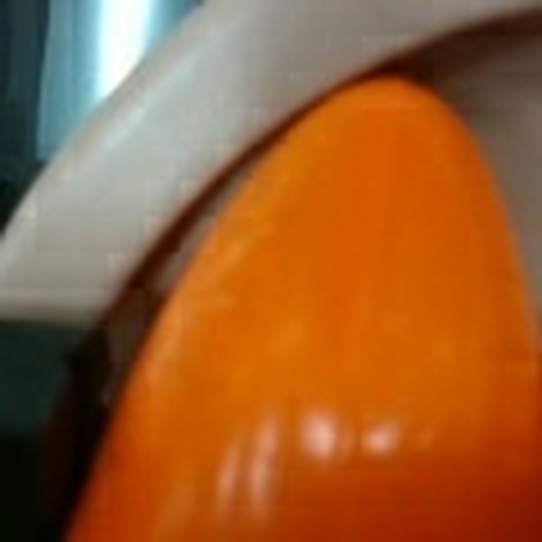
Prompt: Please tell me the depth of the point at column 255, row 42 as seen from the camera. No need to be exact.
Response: about 6 centimetres

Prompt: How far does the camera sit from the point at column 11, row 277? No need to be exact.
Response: about 7 centimetres

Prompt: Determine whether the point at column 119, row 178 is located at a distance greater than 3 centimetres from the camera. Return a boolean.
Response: true

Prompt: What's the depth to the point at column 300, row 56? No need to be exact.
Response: about 6 centimetres

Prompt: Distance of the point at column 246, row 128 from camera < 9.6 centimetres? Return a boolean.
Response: true

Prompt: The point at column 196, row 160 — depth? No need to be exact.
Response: about 6 centimetres

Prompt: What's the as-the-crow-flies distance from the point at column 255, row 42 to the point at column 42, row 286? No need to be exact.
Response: about 3 centimetres

